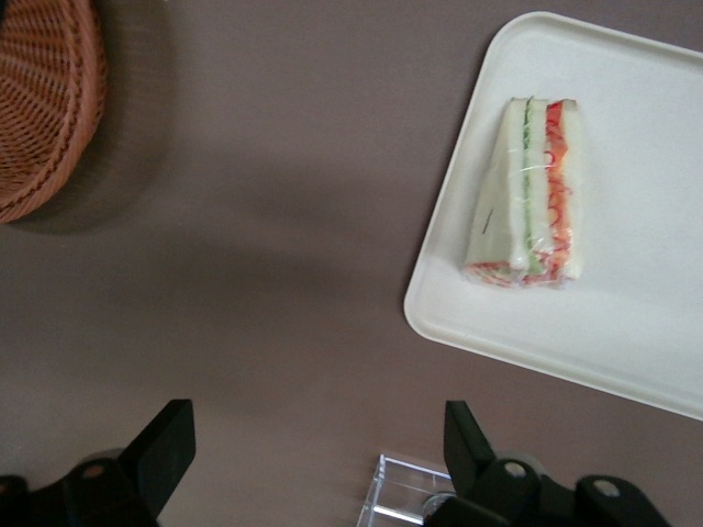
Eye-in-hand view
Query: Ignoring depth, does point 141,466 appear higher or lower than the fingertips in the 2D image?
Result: Lower.
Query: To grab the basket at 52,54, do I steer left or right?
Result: Left.
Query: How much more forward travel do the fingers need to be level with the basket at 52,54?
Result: Approx. 213 millimeters.
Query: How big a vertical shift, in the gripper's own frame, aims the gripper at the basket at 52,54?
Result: Up by 192 millimeters.
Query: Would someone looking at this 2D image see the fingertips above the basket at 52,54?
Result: No.
